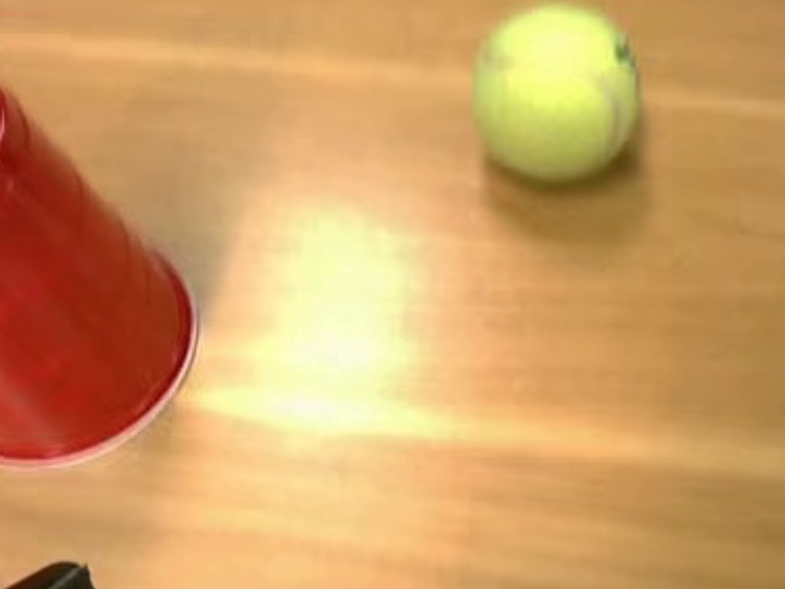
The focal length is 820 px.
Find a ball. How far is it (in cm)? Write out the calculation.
Pixel: (558, 74)
Edges: (556, 3), (556, 182)
Size in pixels = 182 − 3 = 179 px
Actual size ≈ 6.4 cm
Distance = focal length × actual size / size in pixels = 820 × 6.4 / 179 = 29.3 cm
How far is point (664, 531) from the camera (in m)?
0.264
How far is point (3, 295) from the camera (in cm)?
21.3
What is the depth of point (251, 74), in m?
0.358
